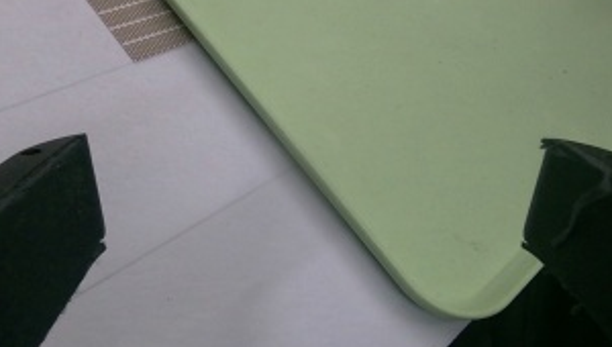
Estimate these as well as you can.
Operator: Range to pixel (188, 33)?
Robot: 24 centimetres.
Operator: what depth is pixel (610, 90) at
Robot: 32 centimetres.
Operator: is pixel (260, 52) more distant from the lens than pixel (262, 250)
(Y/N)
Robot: Y.
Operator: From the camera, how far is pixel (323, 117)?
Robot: 24 centimetres.
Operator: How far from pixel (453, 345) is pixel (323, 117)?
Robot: 13 centimetres.
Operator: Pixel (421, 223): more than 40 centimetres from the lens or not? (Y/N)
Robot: N.
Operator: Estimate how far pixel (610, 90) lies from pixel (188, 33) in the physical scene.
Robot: 29 centimetres.
